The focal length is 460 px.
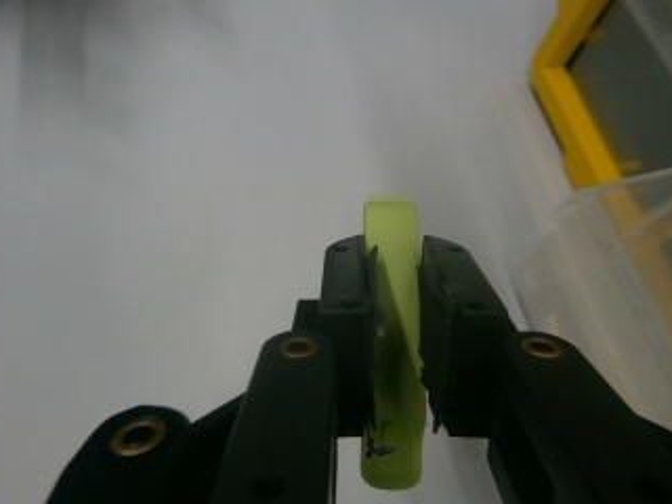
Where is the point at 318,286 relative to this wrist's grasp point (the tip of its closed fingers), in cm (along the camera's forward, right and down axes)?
(14.1, -2.1, 1.3)

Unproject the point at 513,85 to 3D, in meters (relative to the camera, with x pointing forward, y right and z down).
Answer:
(0.321, 0.127, -0.119)

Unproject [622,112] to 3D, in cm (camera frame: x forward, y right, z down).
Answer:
(25.7, 16.5, -8.1)

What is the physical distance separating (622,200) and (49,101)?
0.323 m

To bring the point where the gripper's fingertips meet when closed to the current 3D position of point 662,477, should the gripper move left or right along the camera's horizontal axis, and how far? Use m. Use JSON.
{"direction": "right", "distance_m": 0.022}

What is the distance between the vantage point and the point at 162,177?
0.274 meters

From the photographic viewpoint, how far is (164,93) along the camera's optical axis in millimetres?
298

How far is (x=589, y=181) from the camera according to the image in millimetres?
273

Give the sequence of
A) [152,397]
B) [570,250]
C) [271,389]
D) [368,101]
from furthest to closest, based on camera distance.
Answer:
[368,101], [152,397], [570,250], [271,389]

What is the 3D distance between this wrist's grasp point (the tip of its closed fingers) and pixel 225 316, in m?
0.152

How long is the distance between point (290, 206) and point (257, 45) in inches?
5.12

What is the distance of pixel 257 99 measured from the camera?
30.1cm

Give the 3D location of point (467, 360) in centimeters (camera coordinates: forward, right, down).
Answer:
(7.3, 2.1, 1.7)

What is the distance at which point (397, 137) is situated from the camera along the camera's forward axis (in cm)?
29.7

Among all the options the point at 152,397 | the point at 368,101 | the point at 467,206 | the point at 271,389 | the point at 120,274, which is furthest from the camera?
the point at 368,101

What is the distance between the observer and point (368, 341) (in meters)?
0.074

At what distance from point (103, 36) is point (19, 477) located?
0.270 meters

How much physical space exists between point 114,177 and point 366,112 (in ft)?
0.531

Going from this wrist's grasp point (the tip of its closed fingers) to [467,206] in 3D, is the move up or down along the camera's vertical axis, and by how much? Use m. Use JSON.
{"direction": "up", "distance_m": 0.034}

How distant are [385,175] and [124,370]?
0.182 meters

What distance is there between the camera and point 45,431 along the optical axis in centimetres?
21.8

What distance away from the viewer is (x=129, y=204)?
0.266 metres

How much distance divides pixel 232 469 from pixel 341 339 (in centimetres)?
3.0

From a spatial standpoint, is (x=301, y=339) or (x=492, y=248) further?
(x=492, y=248)

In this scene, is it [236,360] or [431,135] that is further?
[431,135]

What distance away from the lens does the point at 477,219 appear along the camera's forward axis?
0.907ft

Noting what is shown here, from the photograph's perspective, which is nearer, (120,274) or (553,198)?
(120,274)
